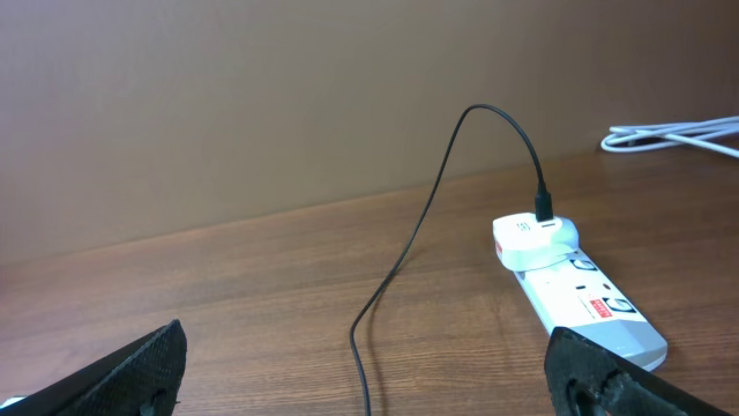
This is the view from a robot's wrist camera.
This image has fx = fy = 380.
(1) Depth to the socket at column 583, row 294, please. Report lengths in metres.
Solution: 0.299 m
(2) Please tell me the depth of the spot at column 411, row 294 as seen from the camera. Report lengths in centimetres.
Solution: 38.7 cm
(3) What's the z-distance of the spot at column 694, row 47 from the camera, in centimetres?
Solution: 51.1 cm
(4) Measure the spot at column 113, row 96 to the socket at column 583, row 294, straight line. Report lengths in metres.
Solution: 0.686 m
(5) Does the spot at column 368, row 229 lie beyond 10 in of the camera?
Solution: yes
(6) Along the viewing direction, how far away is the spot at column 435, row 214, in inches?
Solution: 20.5 in
